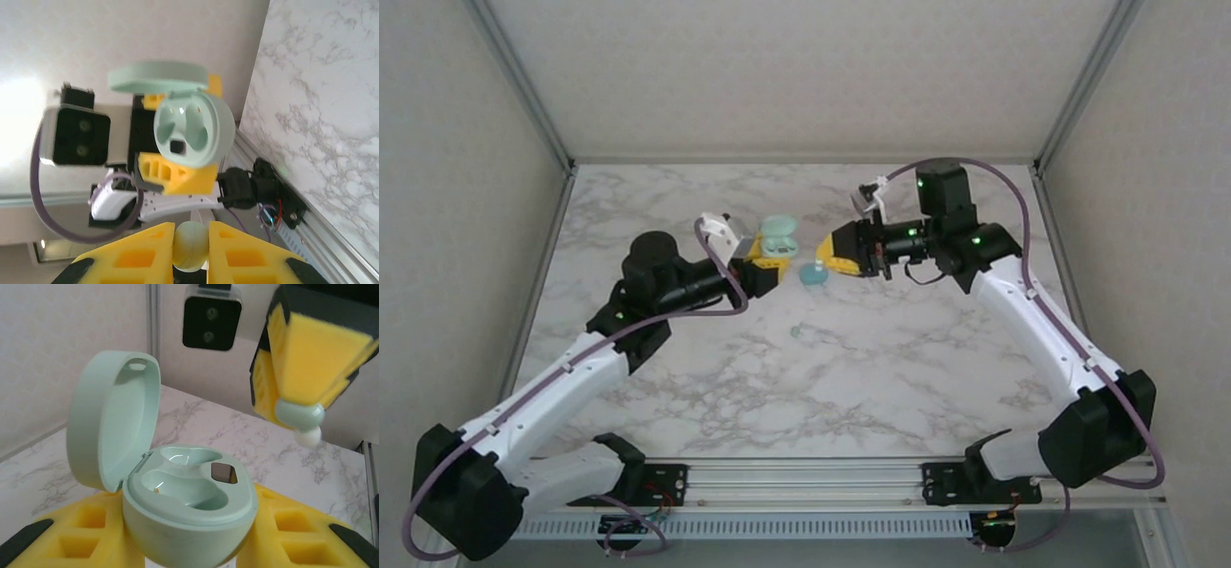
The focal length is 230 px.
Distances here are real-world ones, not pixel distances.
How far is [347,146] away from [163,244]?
409 millimetres

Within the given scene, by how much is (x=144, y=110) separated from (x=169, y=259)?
13.9 centimetres

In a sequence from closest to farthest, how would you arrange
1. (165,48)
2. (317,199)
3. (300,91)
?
(317,199), (300,91), (165,48)

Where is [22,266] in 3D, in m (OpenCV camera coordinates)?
(-1.776, 1.309, 2.469)

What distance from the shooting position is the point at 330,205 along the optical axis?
41.1 centimetres

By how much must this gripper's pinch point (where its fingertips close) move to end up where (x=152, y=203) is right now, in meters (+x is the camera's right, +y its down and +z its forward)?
(-0.079, 0.095, 0.413)

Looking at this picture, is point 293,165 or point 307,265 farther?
point 293,165

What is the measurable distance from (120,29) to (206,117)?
0.59 metres

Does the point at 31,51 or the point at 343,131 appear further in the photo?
the point at 31,51

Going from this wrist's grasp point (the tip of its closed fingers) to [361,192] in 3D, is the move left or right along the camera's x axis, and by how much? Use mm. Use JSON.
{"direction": "right", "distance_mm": 264}

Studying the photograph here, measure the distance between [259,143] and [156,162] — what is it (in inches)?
20.58

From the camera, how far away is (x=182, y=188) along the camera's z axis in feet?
0.46

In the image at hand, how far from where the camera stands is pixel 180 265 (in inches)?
3.34

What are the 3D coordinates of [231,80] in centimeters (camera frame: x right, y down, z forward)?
(13.1, -20.1, 73.6)

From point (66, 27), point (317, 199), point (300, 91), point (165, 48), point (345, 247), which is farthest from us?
point (165, 48)

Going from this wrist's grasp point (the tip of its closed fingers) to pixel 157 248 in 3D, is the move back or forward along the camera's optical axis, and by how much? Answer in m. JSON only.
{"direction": "back", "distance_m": 0.024}

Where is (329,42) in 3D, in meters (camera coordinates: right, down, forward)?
(0.252, -0.182, 0.416)

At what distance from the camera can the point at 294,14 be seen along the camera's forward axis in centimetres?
50.5

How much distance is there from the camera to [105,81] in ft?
2.10

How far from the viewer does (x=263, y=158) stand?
0.61 m

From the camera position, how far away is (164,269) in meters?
0.06

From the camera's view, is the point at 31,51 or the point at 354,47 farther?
the point at 31,51

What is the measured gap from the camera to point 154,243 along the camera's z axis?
0.07 meters

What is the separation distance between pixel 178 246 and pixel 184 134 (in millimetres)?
58

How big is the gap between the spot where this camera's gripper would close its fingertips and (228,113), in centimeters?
5.6

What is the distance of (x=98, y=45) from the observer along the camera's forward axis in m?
0.59

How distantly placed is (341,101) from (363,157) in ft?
0.33
